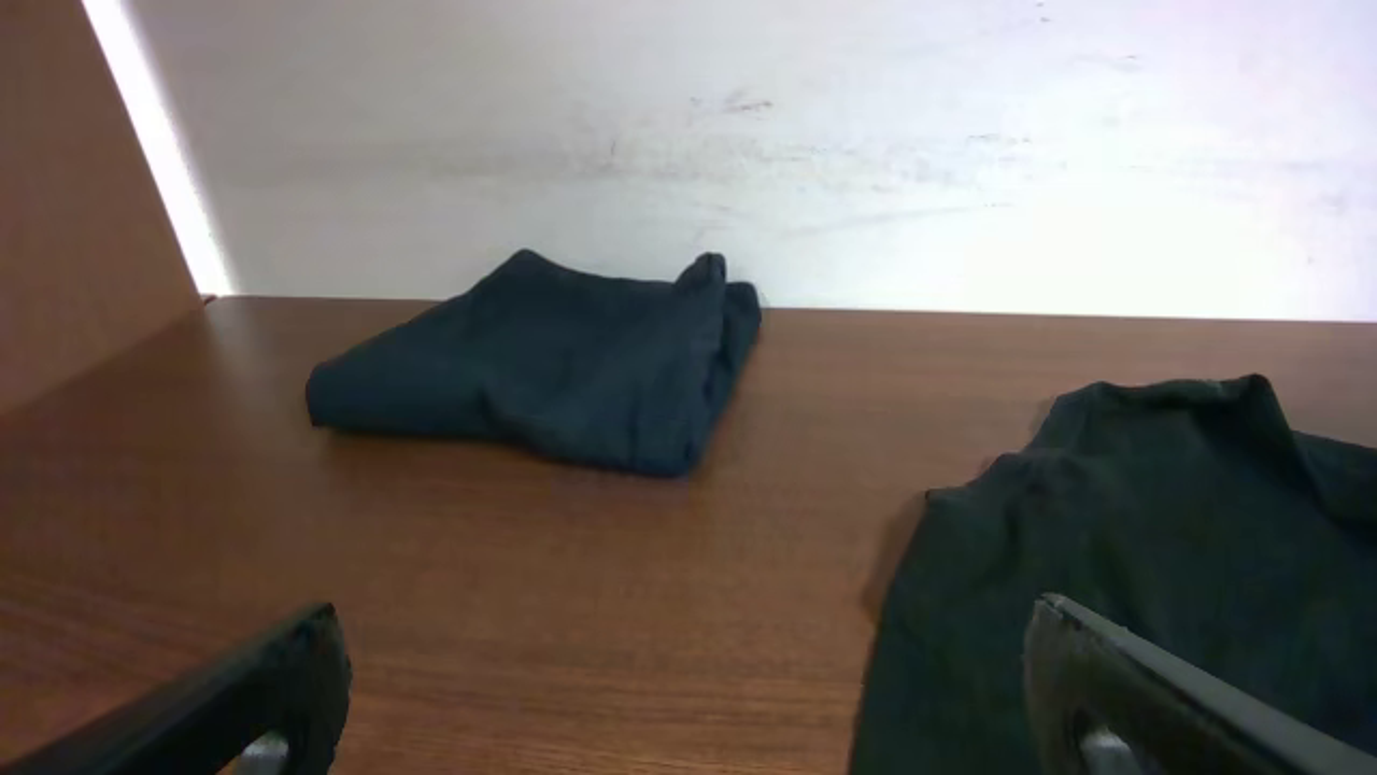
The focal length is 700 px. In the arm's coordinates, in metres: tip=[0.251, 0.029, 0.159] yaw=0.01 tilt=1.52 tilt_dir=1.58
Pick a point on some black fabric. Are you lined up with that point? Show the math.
Black fabric: at (575, 364)
Where the gripper would land if lowered vertically: below the image
Gap right in the image ≈ -0.081 m
Gap up in the image ≈ 0.356 m
Image right, in the arm's axes = (cos(yaw), sin(yaw)) = (cos(0.01), sin(0.01)) = (1.000, 0.010)
Image up, in the arm's axes = (-sin(yaw), cos(yaw)) = (-0.010, 1.000)
Move = gap right × image right + gap up × image up = -0.081 × (1.000, 0.010) + 0.356 × (-0.010, 1.000) = (-0.085, 0.355) m
Target = tip + move = (0.251, 0.029) + (-0.085, 0.355) = (0.166, 0.384) m
Length of the move = √((-0.085)² + 0.355²) = 0.365 m
Lined up (within 0.02 m)? 0.365 ≥ 0.02, so no
